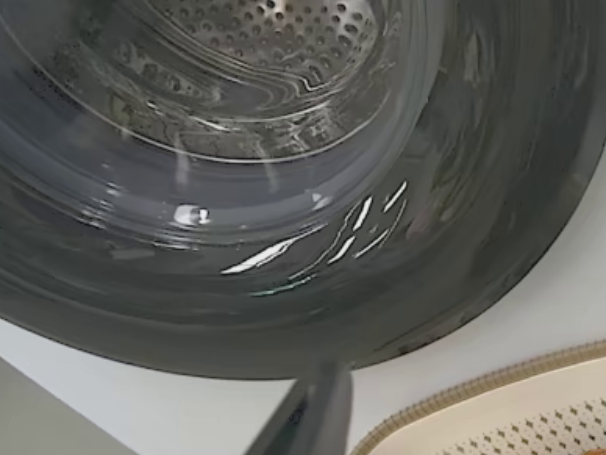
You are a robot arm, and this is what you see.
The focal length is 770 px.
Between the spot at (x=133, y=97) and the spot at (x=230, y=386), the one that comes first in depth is the spot at (x=133, y=97).
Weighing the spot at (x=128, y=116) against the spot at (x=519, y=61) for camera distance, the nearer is the spot at (x=519, y=61).
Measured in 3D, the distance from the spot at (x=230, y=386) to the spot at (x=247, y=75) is 233 mm.
